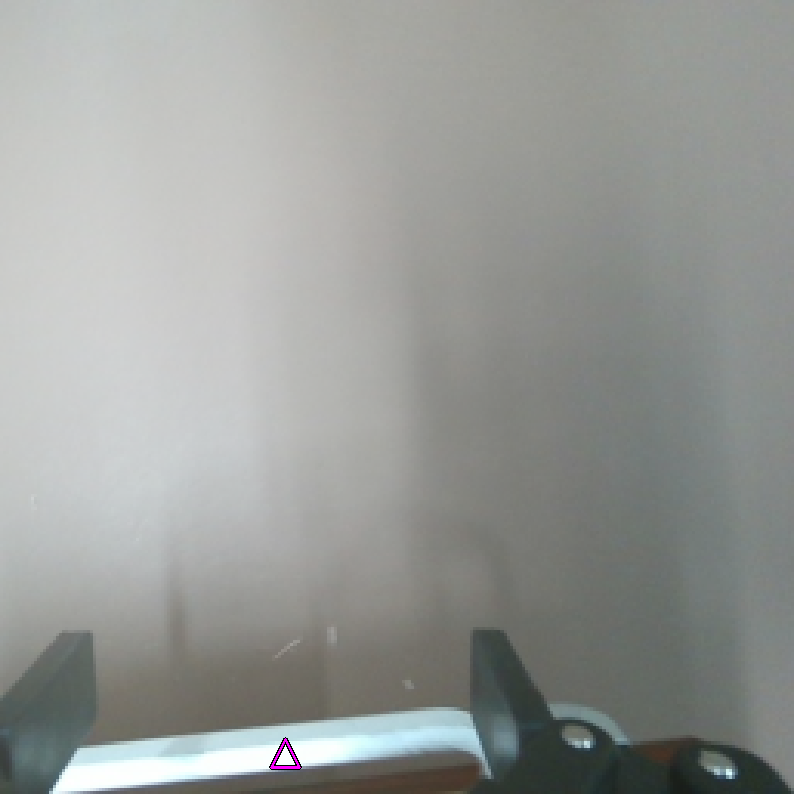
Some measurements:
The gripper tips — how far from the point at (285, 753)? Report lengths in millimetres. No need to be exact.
66 millimetres.
